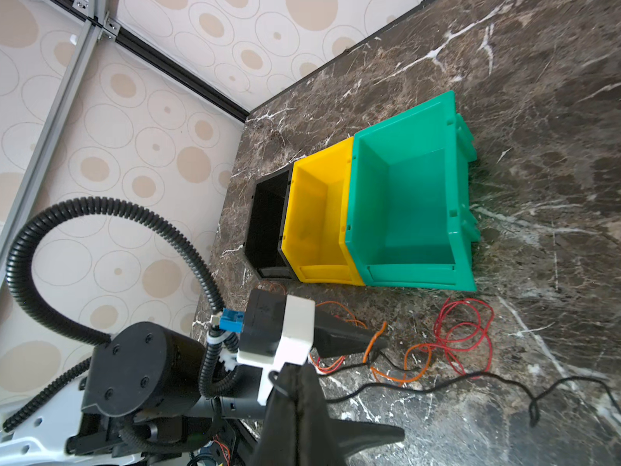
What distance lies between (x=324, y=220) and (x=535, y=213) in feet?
0.89

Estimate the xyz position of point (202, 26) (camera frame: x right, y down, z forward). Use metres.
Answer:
(-0.258, -0.458, 0.600)

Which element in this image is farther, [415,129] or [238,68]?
[238,68]

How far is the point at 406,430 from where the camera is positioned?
0.949 feet

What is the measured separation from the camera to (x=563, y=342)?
0.739 feet

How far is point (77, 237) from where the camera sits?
24.10 inches

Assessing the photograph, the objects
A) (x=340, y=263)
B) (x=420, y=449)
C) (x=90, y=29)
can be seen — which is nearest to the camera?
(x=420, y=449)

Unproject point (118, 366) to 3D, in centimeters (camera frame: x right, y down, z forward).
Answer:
(-13.1, 8.5, 17.3)

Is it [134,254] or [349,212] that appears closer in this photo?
[349,212]

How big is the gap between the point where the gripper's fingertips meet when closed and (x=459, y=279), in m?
0.22

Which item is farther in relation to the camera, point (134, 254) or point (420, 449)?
point (134, 254)

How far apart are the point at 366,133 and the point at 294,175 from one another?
0.14 meters

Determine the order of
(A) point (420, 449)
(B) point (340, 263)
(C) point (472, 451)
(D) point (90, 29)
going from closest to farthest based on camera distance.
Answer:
(C) point (472, 451) < (A) point (420, 449) < (B) point (340, 263) < (D) point (90, 29)

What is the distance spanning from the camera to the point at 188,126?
30.93 inches

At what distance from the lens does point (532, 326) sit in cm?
24.1

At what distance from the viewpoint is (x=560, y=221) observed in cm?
24.5

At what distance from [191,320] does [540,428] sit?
2.682 feet

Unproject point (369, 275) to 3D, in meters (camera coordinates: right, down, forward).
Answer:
(0.070, 0.048, 0.318)

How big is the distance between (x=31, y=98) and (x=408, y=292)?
85.4 cm

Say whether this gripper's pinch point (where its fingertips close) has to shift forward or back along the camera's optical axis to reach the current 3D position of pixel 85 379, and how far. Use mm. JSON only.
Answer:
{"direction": "forward", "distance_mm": 95}

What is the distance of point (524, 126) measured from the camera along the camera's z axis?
28.4 cm

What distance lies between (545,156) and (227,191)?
0.73m

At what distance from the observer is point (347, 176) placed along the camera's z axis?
33.4cm

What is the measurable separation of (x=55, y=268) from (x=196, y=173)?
0.41 metres

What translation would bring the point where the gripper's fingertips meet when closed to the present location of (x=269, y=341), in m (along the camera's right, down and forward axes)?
(-0.018, 0.008, 0.053)

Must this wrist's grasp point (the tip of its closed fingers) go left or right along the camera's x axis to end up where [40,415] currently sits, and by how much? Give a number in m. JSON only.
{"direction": "left", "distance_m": 0.196}

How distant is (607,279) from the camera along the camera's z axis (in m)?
0.22
